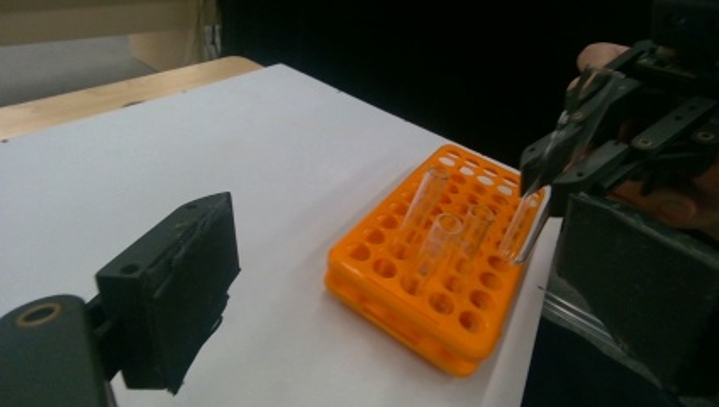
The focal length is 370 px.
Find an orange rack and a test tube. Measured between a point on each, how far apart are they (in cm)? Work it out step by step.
Orange rack: pixel (443, 317), depth ~ 23.4 cm
Test tube: pixel (434, 178), depth ~ 24.3 cm
Difference across the image ~ 8.9 cm
Depth difference = 24.3 - 23.4 = 0.9 cm
Distance = sqrt(difference across the image**2 + depth difference**2) = sqrt(8.9**2 + 0.9**2) = 8.9 cm
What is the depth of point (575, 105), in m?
0.18
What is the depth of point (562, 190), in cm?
15.6
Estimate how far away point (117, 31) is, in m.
1.46
